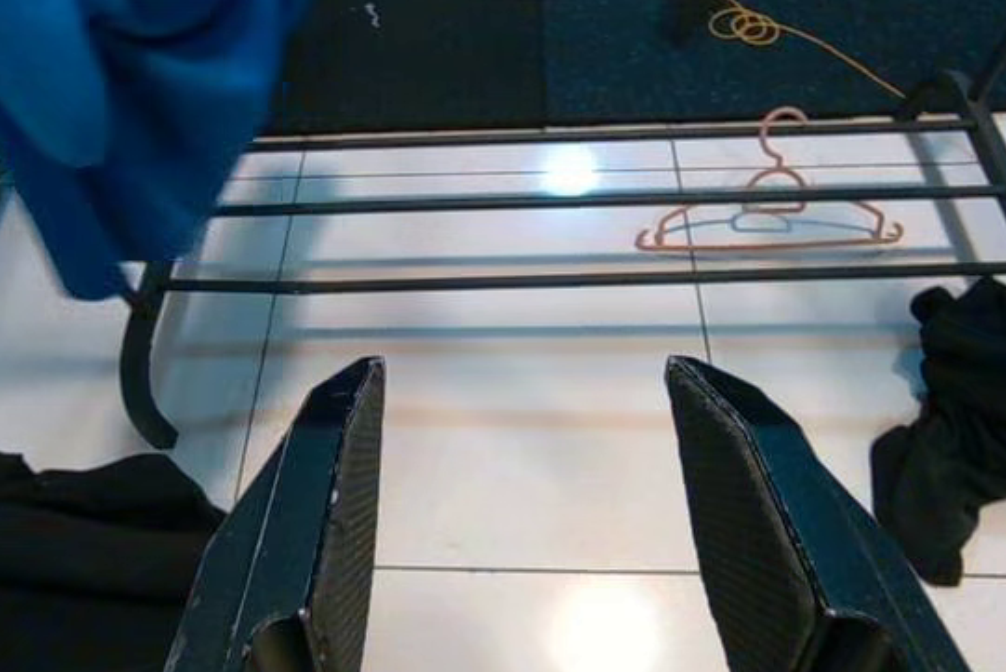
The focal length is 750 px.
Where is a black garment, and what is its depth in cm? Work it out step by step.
Position in the image: (979, 443)
Opposite edges: (963, 295), (963, 544)
Span in pixels = 544 - 295 = 249 px
Actual span ≈ 26.6 cm
Depth = focal length * actual span / span in pixels = 750 * 26.6 / 249 = 80.1 cm
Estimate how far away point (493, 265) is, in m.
1.000
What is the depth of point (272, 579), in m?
0.070
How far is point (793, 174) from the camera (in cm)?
104.6
